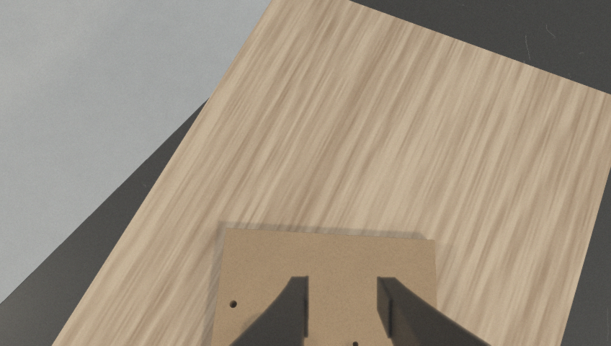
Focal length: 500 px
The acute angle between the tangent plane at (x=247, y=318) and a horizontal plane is 0 degrees.
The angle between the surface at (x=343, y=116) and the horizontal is 0 degrees.
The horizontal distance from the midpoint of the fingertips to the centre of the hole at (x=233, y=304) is 3.4 inches.
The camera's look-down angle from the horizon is 67 degrees.
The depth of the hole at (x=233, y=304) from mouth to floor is 0.5 inches.
